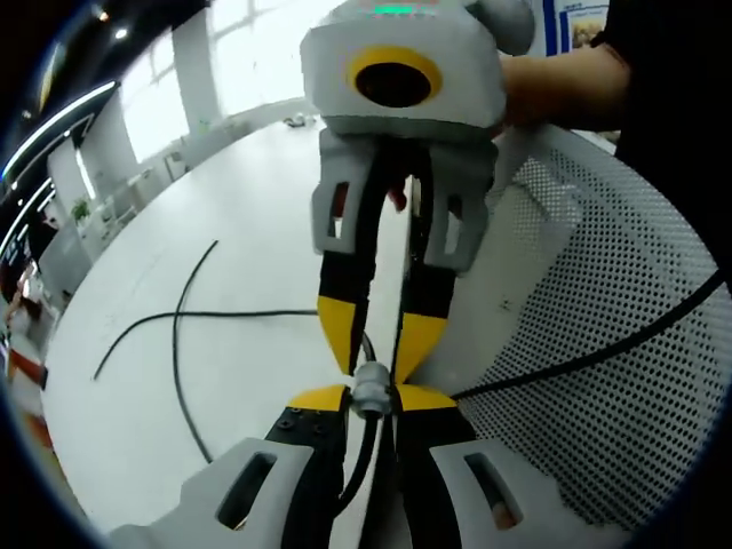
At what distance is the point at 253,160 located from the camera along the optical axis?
79.8cm

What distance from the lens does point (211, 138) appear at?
112.2 centimetres

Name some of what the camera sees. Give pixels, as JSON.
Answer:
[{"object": "small grey cable gland", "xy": [372, 390]}]

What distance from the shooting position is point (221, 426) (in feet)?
0.61

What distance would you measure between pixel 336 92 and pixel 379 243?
1.004 ft

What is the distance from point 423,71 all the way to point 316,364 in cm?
25.3

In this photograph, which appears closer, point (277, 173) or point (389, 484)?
point (389, 484)

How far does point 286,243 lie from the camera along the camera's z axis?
0.39 metres

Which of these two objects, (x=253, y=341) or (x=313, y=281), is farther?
(x=313, y=281)

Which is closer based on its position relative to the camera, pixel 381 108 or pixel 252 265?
pixel 381 108

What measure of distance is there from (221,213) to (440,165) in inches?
23.03

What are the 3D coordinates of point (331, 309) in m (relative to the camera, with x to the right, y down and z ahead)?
(-0.019, 0.016, 0.115)

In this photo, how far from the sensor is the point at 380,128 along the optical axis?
3.57 inches

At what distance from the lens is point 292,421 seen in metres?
0.07

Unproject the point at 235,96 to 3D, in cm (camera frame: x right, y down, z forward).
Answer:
(-140.3, -186.0, 170.0)

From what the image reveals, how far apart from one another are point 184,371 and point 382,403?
11.18 inches

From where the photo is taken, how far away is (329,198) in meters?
0.11

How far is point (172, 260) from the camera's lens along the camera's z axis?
398 mm
